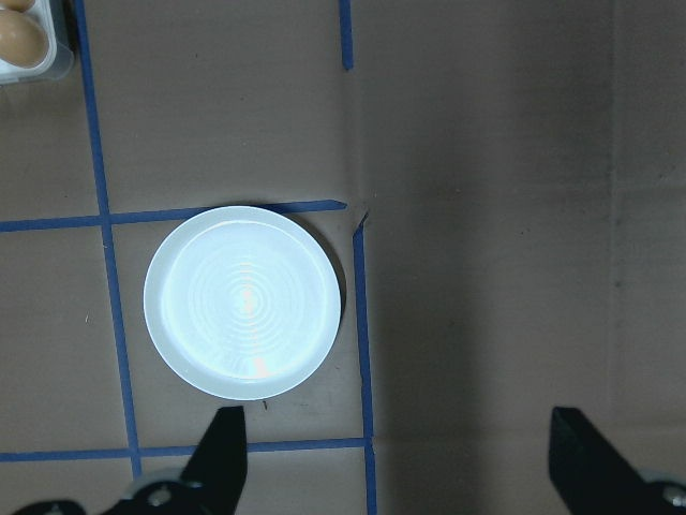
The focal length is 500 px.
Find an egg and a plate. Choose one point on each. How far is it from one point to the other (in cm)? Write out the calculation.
Egg: at (21, 37), depth ~ 40.6 cm
Plate: at (243, 304), depth ~ 47.5 cm
Difference in the image plane ~ 28.2 cm
Depth difference = 47.5 - 40.6 = 6.9 cm
Total distance = sqrt(difference in the image plane**2 + depth difference**2) = sqrt(28.2**2 + 6.9**2) = 29.0 cm
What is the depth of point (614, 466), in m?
0.108
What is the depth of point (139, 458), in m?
0.507
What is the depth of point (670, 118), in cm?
44.3
